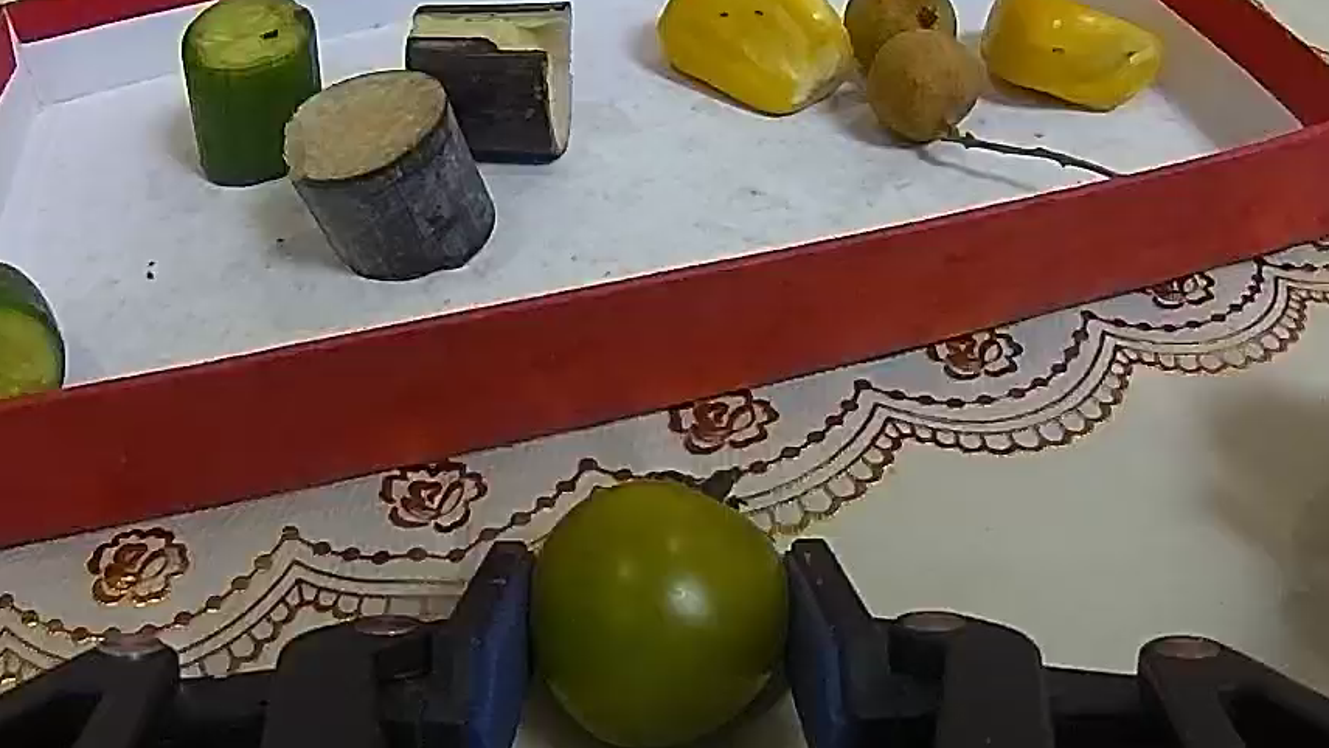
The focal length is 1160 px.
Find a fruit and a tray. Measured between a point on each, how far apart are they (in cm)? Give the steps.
Fruit: at (654, 593), depth: about 13.5 cm
Tray: at (758, 264), depth: about 18.8 cm
Difference in the image plane: about 4.3 cm
Depth difference = 18.8 - 13.5 = 5.3 cm
Straight-line distance = sqrt(difference in the image plane^2 + depth difference^2) = sqrt(4.3^2 + 5.3^2) = 6.8 cm
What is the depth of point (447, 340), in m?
0.181
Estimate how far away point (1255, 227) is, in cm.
22.9
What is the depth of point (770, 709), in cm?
15.7
